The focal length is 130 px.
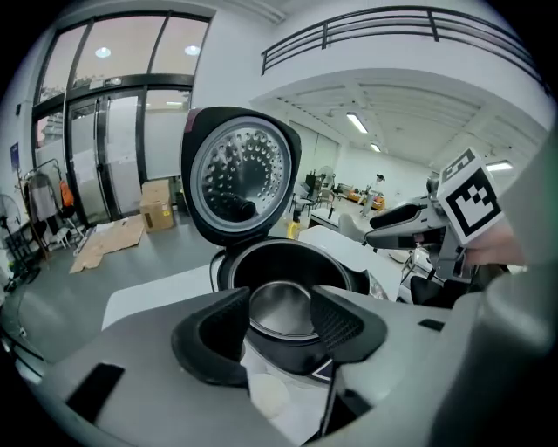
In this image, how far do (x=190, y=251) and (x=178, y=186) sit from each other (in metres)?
1.69

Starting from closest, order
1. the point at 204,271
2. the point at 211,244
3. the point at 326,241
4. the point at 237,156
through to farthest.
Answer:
the point at 237,156, the point at 204,271, the point at 326,241, the point at 211,244

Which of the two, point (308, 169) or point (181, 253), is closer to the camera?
point (181, 253)

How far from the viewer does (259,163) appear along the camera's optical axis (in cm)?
25.2

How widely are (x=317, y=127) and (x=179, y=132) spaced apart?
4.01 metres

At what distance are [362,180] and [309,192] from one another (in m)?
2.92

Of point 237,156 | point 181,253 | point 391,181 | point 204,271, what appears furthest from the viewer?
point 391,181

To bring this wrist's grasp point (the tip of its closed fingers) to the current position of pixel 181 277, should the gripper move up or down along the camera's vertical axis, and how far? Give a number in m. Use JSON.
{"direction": "down", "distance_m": 0.146}

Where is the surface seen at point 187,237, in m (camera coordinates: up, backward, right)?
(-0.210, -1.741, -1.396)

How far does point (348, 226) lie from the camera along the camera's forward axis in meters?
1.07

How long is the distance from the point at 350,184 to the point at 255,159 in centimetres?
650.3

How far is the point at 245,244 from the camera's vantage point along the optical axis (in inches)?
12.05

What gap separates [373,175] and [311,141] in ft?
9.96

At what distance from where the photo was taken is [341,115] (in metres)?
2.74

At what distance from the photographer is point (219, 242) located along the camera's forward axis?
0.829 ft

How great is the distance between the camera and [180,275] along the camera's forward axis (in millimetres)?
406

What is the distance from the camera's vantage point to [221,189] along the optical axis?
0.721 feet

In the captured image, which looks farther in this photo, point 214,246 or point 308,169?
point 308,169

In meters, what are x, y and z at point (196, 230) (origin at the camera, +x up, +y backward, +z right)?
(-0.126, -1.909, -1.334)

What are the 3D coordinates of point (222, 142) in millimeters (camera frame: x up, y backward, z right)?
(125, -177, -89)

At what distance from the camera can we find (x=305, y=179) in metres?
4.47

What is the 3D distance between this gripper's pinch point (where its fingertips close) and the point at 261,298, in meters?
0.27

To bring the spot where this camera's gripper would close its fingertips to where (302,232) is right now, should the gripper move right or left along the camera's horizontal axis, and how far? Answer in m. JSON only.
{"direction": "right", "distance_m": 0.129}

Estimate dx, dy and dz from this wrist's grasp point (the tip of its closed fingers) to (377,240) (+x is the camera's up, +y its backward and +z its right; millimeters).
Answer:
(28, -57, 134)

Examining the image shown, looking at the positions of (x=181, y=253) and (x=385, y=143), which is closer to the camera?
(x=181, y=253)

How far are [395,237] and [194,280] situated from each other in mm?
563

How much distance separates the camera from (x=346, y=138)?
15.896ft
